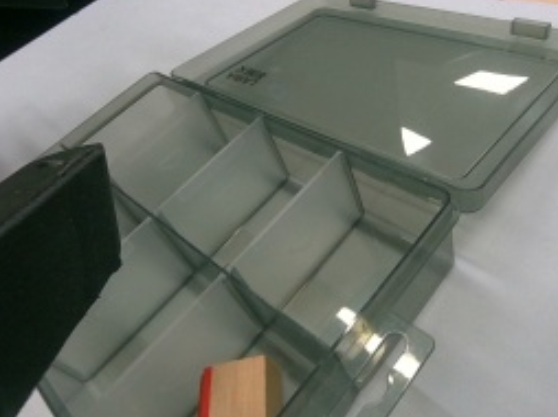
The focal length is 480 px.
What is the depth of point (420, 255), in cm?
15.0
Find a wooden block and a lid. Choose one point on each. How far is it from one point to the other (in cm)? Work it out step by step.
Wooden block: pixel (238, 391), depth ≈ 15.7 cm
Lid: pixel (433, 86), depth ≈ 26.1 cm
Offset in the image plane ≈ 14.9 cm
Depth offset = 26.1 - 15.7 = 10.4 cm
Distance = √(offset in the image plane² + depth offset²) = √(14.9² + 10.4²) = 18.2 cm
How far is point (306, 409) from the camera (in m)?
0.126
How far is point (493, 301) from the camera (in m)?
0.173
